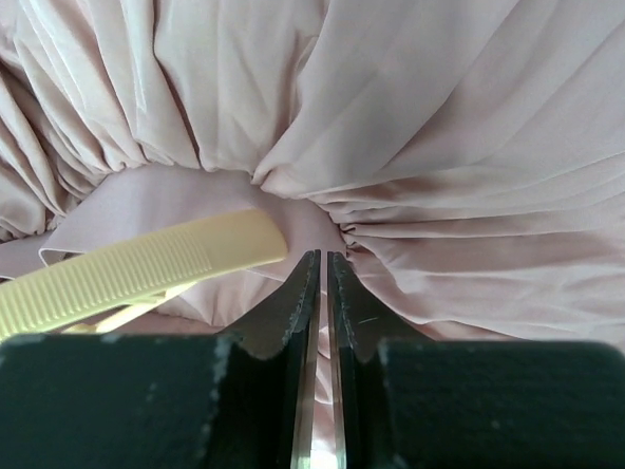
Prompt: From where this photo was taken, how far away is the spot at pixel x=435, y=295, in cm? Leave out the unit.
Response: 16.9

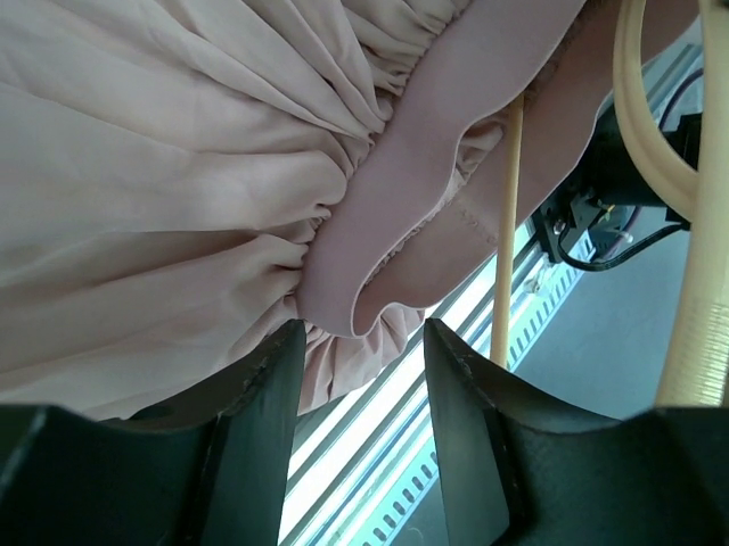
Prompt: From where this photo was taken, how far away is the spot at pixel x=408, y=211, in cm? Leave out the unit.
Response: 18.6

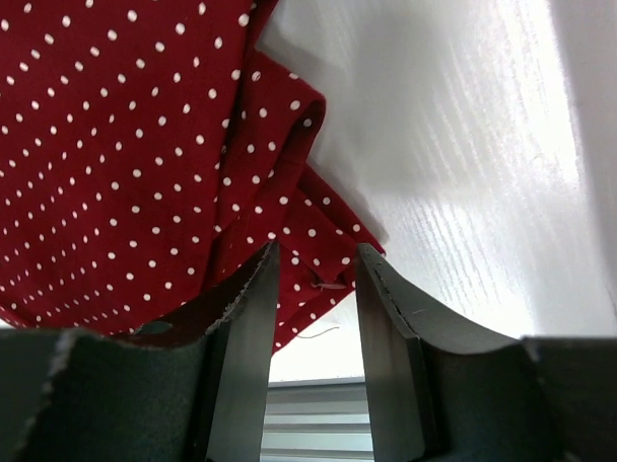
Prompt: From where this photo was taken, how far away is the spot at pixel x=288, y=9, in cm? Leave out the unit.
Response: 17.2

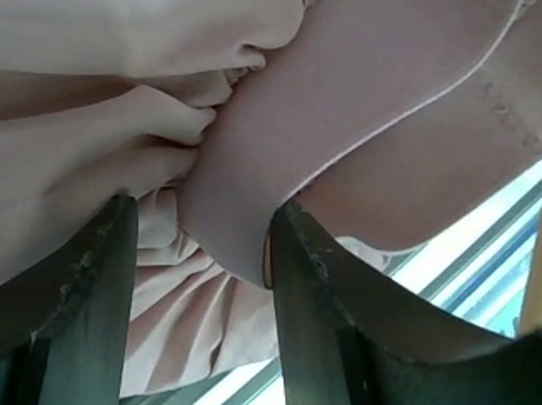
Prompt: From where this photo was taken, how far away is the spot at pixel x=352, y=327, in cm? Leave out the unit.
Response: 7.8

